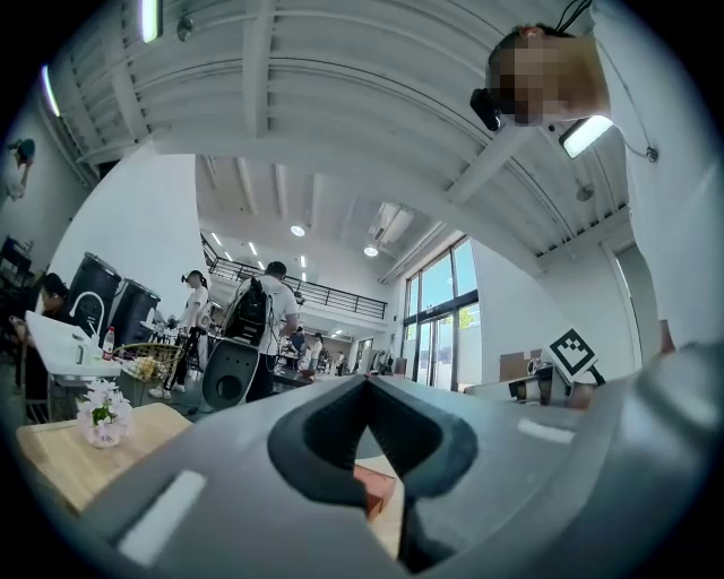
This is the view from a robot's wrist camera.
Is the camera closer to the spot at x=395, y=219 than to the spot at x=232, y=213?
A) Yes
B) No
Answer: A)
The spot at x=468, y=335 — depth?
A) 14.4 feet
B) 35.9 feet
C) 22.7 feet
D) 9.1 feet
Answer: D)
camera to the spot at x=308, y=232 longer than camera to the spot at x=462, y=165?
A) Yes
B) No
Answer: A)
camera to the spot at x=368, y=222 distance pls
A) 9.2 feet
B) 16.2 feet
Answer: B)
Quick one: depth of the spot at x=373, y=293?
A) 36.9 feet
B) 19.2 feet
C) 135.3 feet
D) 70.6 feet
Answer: B)
